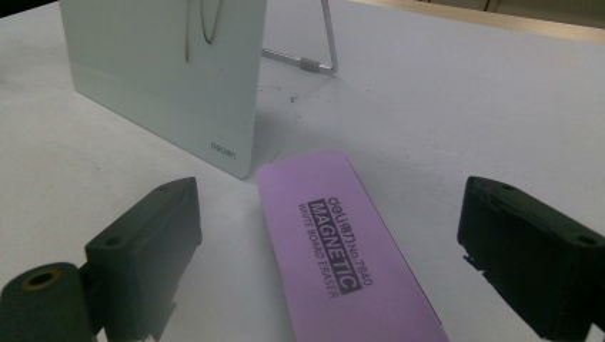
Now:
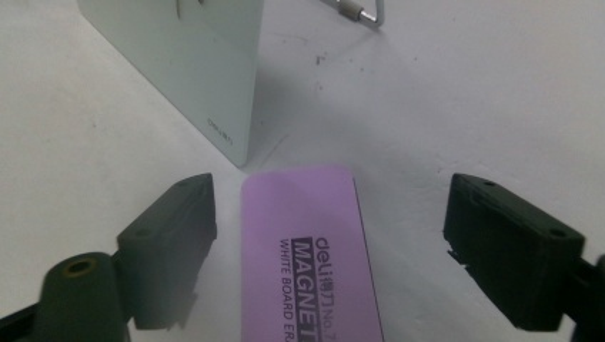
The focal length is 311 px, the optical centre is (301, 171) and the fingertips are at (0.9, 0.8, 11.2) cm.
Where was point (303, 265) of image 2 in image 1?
[323, 219]
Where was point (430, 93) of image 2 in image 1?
[385, 109]
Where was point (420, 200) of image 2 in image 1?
[399, 178]
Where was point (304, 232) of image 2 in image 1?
[317, 197]
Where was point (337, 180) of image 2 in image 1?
[333, 159]
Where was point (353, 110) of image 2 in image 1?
[329, 127]
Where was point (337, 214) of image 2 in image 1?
[340, 182]
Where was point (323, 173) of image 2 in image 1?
[320, 157]
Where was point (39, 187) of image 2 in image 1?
[45, 225]
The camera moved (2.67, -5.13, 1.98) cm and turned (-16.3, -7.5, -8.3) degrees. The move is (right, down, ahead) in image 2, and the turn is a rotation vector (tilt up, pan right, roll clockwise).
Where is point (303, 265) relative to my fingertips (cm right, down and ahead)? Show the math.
Match in image 1: (323, 219)
Lens distortion: small
With the camera's turn undone = (323, 219) rotated by (16.3, 7.5, 8.3) degrees = (364, 136)
Disparity in y = 136 − 265 = -129 px
Pixels from centre = 136 − 171 = -35 px
Depth = (focal length × move down − pixels from centre × move ahead) ÷ disparity = (311 × (-5.13) − (-35) × 1.98) ÷ (-129) = (-1595.43 − (-69.3)) ÷ (-129) = -1526.13 ÷ (-129) = 11.8 cm
Right of the camera = (x − centre x) × depth ÷ focal length = (303 − 301) × 11.8 ÷ 311 = 0.1 cm
Down from the camera = (y − centre y) × depth ÷ focal length = (265 − 171) × 11.8 ÷ 311 = 3.6 cm
From the fingertips = (right, down, depth) − fingertips = (0.1, 3.6, 11.8) − (0.9, 0.8, 11.2) = (-0.8, 2.8, 0.6) cm
Between the fingers? no
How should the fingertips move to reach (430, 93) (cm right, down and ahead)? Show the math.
Match in image 1: (385, 109)
Lens distortion: small
With the camera's turn undone = (385, 109) rotated by (16.3, 7.5, 8.3) degrees = (459, 22)
Disparity in y = 22 − 93 = -71 px
Pixels from centre = 22 − 171 = -149 px
Depth = (focal length × move down − pixels from centre × move ahead) ÷ disparity = (311 × (-5.13) − (-149) × 1.98) ÷ (-71) = (-1595.43 − (-295.02)) ÷ (-71) = -1300.41 ÷ (-71) = 18.3 cm
Right of the camera = (x − centre x) × depth ÷ focal length = (430 − 301) × 18.3 ÷ 311 = 7.6 cm
Down from the camera = (y − centre y) × depth ÷ focal length = (93 − 171) × 18.3 ÷ 311 = -4.6 cm
From the fingertips = (right, down, depth) − fingertips = (7.6, -4.6, 18.3) − (0.9, 0.8, 11.2) = (6.7, -5.4, 7.1) cm
Between the fingers? no
